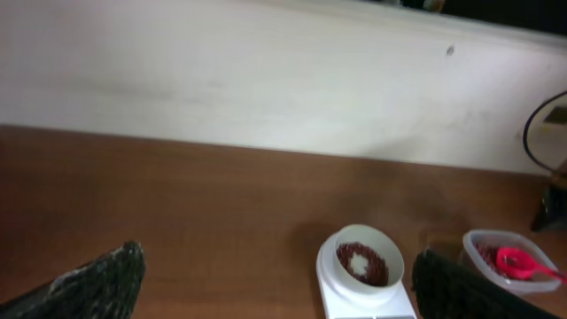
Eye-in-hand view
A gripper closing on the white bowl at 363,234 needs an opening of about 0.119 meters.
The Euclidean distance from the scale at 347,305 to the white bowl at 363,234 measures 0.127 meters.
